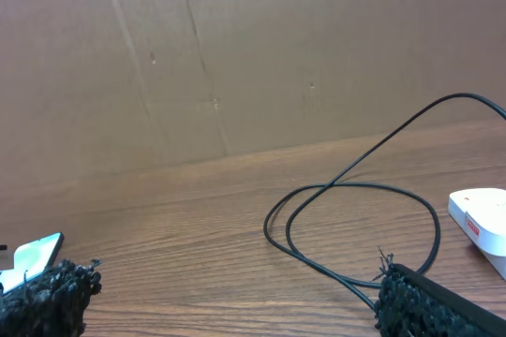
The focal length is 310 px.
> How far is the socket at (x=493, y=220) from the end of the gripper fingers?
Roughly 28.1 cm.
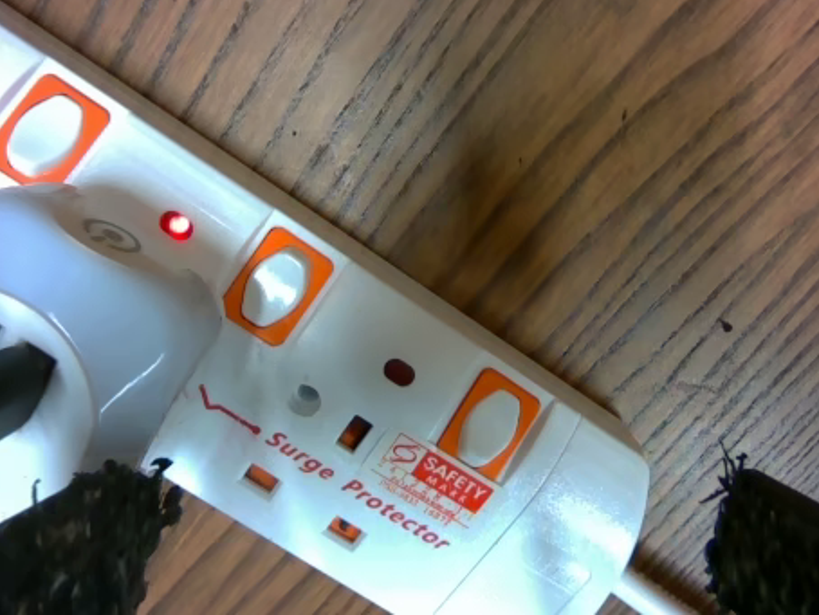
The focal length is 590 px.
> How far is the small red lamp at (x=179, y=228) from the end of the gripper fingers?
Roughly 7.5 cm.
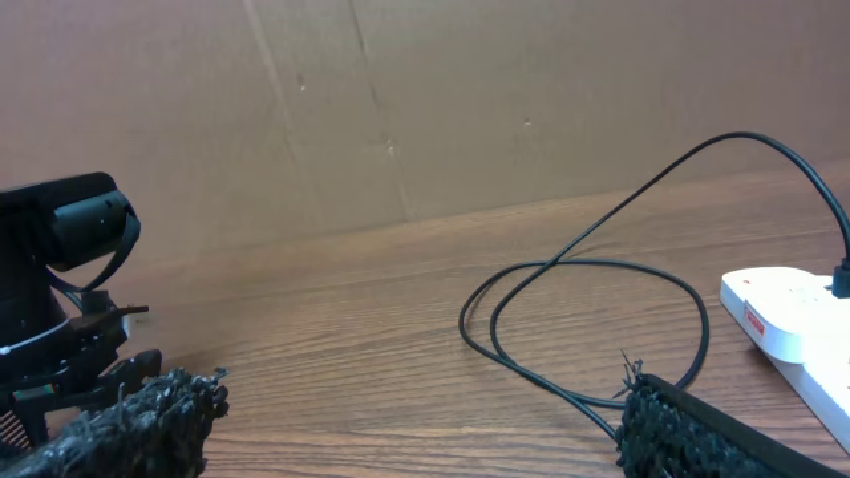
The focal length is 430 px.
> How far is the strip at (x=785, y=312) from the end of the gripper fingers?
Roughly 28.1 cm.
